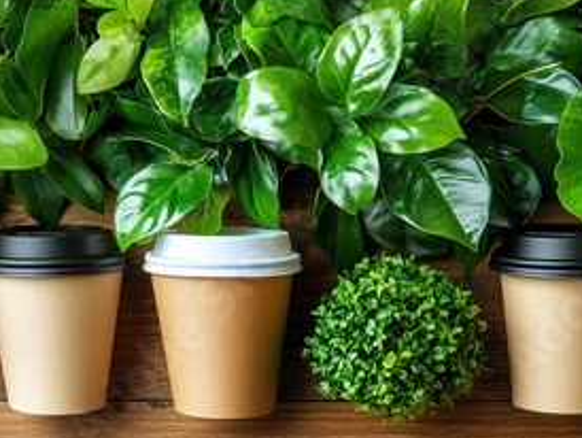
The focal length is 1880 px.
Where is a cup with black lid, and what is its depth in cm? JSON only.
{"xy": [54, 313], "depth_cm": 105.8}
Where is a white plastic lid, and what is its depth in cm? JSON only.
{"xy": [224, 254], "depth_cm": 104.8}
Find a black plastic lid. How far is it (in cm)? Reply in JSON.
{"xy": [568, 254], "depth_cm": 103.8}
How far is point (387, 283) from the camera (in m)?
1.037
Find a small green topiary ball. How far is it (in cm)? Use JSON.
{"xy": [396, 339], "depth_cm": 102.7}
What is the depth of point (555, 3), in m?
1.051
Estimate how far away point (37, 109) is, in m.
1.087
